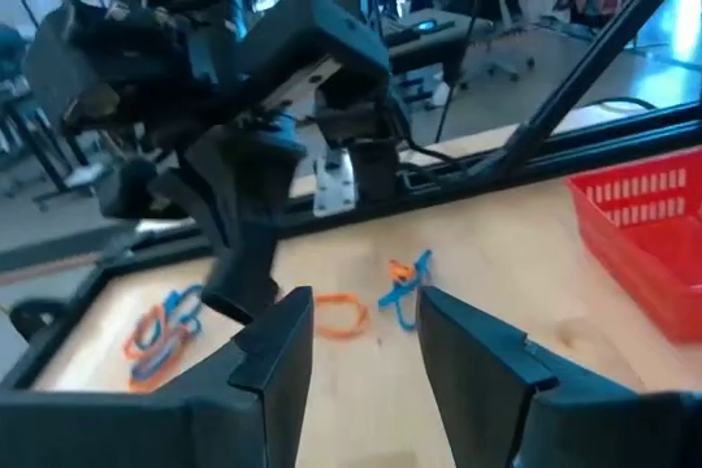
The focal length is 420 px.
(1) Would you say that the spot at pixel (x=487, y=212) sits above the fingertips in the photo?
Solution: yes
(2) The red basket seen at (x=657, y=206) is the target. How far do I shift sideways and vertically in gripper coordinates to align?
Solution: right: 26.2cm, down: 3.8cm
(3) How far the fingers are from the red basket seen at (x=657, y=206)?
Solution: 35.8cm
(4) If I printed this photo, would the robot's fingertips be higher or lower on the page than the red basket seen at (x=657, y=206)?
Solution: lower
